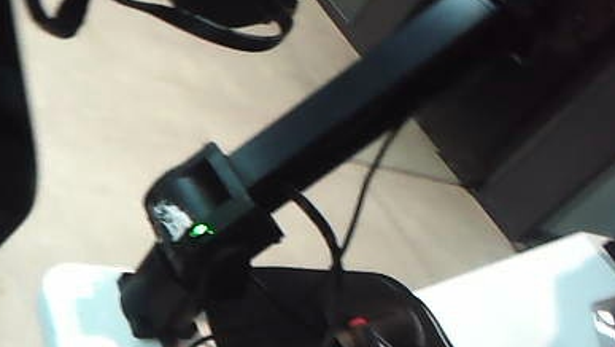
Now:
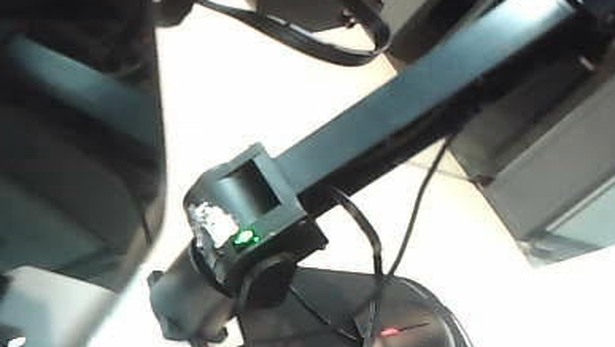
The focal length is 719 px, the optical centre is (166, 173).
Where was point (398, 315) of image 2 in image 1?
[367, 306]
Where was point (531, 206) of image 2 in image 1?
[523, 206]
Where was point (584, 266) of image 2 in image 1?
[548, 253]
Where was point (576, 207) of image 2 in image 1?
[567, 206]
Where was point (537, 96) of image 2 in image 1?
[521, 98]
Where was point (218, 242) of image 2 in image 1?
[175, 237]
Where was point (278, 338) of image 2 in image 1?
[247, 332]
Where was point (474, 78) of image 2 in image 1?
[399, 69]
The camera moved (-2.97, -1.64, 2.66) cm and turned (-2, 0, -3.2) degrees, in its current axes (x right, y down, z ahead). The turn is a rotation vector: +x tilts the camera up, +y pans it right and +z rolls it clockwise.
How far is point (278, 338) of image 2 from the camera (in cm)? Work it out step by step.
Match in image 1: (247, 332)
Lens distortion: small
With the camera's turn undone = (247, 332) rotated by (2, 0, 3.2) degrees = (238, 310)
Disparity in x = 238 - 278 = -40 px
Pixels from centre = 238 - 166 = 72 px
Depth = (focal length * move right - pixels from centre * move ahead) / disparity = (719 * (-2.97) - 72 * 2.66) / (-40) = (-2135.43 - 191.52) / (-40) = -2326.95 / (-40) = 58.2 cm
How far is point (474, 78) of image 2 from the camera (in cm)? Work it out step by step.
Match in image 1: (399, 69)
Lens distortion: small
With the camera's turn undone = (399, 69) rotated by (2, 0, 3.2) degrees = (406, 57)
Disparity in x = 406 - 474 = -68 px
Pixels from centre = 406 - 166 = 240 px
Depth = (focal length * move right - pixels from centre * move ahead) / disparity = (719 * (-2.97) - 240 * 2.66) / (-68) = (-2135.43 - 638.4) / (-68) = -2773.83 / (-68) = 40.8 cm
